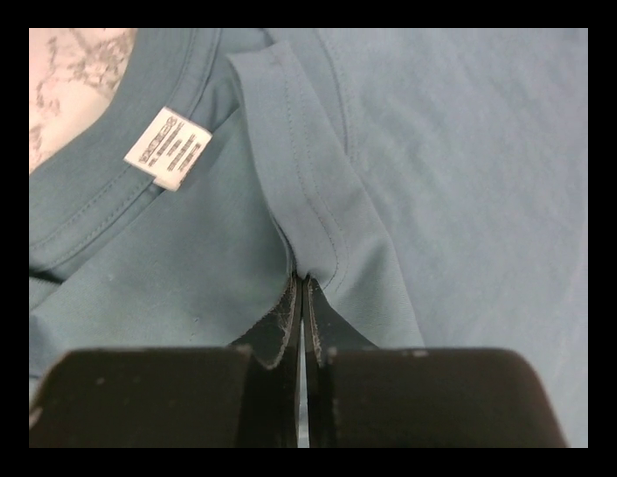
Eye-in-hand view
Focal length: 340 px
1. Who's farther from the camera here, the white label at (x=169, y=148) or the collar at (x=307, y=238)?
The collar
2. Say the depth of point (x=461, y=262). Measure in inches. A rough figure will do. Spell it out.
Eight inches
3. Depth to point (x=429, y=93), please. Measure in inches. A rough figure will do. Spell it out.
Seven inches
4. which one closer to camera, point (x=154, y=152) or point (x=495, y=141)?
Point (x=154, y=152)
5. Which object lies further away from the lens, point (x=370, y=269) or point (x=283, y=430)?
Point (x=370, y=269)
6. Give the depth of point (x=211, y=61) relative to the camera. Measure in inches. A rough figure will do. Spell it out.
Six inches
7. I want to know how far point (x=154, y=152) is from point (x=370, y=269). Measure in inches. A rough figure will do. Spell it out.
Four inches
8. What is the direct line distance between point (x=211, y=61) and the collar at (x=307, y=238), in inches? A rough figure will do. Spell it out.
Three inches
